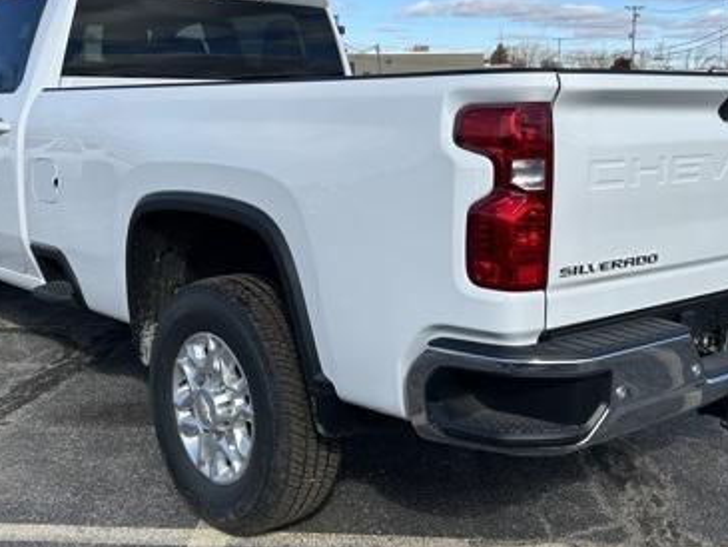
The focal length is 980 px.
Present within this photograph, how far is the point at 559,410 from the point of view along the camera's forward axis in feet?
8.60

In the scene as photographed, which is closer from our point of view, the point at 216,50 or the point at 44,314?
the point at 216,50

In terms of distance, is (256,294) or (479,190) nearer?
(479,190)

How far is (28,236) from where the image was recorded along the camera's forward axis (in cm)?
450

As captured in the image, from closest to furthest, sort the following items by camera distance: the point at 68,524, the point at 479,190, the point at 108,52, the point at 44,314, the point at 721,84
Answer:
the point at 479,190
the point at 721,84
the point at 68,524
the point at 108,52
the point at 44,314

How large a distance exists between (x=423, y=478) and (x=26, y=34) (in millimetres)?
2829

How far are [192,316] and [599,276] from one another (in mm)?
1436

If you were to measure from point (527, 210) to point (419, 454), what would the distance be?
76.4 inches

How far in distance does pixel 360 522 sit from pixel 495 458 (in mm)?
831

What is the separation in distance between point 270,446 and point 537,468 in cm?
140

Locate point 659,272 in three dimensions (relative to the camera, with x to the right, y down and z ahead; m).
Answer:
(0.87, -0.01, 2.93)

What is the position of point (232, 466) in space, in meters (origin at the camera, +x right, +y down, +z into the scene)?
(-0.46, 0.66, 3.41)

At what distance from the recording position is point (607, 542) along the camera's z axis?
3.49 metres

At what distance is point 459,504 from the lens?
148 inches

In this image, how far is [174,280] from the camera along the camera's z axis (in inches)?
155

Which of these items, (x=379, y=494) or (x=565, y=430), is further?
(x=379, y=494)

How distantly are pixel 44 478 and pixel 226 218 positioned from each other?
4.74ft

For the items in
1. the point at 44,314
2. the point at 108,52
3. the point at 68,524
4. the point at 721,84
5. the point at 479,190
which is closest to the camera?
the point at 479,190

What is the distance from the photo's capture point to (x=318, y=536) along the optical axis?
3486 millimetres

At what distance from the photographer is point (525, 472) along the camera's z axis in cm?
405

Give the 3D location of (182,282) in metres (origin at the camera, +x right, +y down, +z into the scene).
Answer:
(-0.74, 0.04, 3.95)

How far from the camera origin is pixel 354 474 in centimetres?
400

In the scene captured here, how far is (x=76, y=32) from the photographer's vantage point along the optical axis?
4.54m
